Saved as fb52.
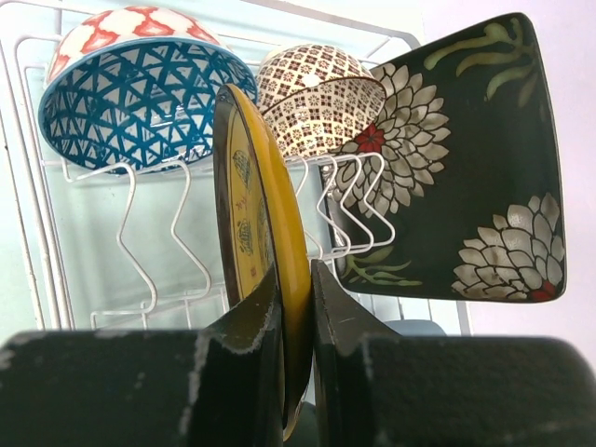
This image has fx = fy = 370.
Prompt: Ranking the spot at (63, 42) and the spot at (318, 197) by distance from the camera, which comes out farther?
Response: spot at (318, 197)

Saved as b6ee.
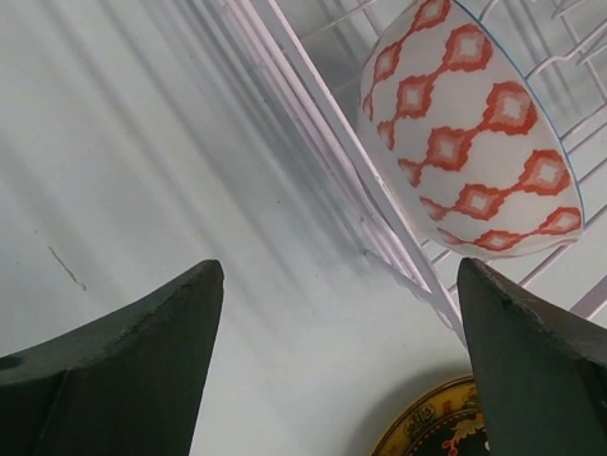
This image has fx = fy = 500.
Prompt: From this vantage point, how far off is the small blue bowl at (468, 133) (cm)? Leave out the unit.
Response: 13.9

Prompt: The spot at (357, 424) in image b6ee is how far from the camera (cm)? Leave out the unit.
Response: 27.9

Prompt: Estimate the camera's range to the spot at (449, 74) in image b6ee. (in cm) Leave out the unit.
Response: 14.0

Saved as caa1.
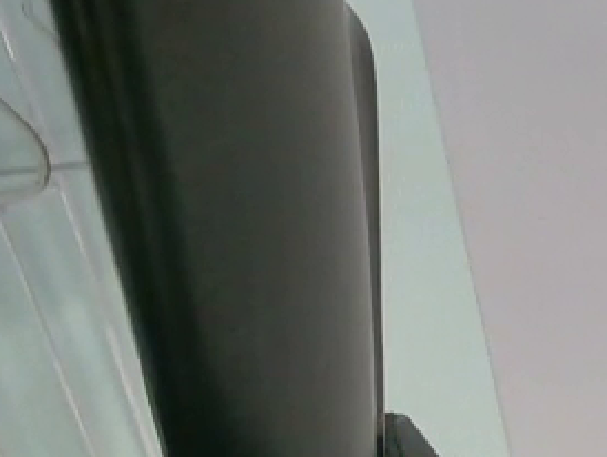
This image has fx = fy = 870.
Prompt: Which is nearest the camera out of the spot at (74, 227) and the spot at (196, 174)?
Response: spot at (196, 174)

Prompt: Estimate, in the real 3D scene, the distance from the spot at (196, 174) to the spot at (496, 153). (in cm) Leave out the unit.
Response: 37.0

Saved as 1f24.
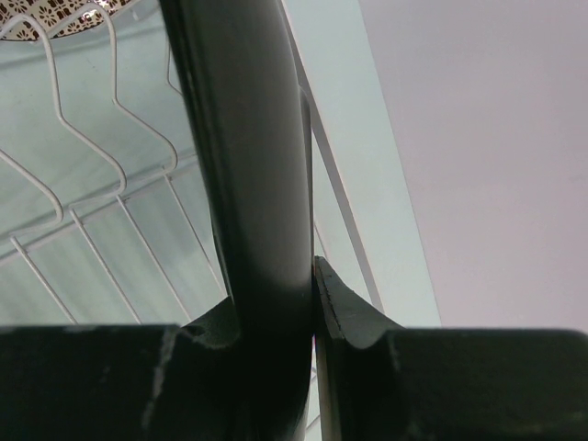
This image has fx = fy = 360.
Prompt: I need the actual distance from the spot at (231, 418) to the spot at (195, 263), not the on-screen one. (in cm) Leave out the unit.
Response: 22.9

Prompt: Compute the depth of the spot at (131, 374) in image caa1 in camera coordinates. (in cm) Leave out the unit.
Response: 32.6

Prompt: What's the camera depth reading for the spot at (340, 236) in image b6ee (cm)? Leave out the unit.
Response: 27.3

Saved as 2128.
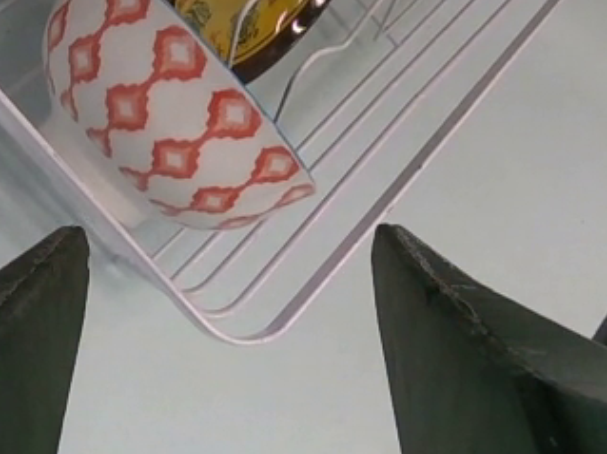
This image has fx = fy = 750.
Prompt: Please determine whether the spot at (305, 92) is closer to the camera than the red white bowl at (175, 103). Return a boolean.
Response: False

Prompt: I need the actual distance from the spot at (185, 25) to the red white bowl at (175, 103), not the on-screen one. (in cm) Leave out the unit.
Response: 2.3

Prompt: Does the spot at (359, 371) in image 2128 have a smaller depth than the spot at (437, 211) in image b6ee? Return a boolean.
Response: False

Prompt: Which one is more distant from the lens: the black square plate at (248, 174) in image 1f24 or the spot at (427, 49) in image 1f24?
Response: spot at (427, 49) in image 1f24

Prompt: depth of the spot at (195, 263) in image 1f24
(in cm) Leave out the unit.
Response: 27.7

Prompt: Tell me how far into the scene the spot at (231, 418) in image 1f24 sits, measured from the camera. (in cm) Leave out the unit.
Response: 5.8

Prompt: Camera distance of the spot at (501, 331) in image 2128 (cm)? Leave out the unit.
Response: 9.4

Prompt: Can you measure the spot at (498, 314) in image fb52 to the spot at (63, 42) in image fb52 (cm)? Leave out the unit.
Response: 56.0

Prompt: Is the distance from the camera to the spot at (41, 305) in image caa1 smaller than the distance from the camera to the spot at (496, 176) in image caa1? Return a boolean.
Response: True

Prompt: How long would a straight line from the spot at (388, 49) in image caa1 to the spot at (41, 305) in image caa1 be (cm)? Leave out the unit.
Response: 19.8

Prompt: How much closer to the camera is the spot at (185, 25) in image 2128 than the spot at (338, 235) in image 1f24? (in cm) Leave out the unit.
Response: 16.2

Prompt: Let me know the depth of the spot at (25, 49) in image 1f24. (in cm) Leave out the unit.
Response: 20.0

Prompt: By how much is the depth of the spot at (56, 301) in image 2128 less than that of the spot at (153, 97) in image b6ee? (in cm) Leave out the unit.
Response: 12.3

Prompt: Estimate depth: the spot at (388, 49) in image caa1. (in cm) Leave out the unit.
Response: 40.6

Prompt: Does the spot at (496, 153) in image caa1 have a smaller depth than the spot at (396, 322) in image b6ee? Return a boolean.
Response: False

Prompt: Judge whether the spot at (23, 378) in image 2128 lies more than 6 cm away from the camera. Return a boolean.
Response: True

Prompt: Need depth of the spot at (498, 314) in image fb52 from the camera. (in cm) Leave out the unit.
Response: 51.0

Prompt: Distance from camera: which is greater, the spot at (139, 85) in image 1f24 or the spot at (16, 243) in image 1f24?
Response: spot at (139, 85) in image 1f24

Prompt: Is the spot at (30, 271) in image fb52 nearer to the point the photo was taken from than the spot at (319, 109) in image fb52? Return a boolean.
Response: True

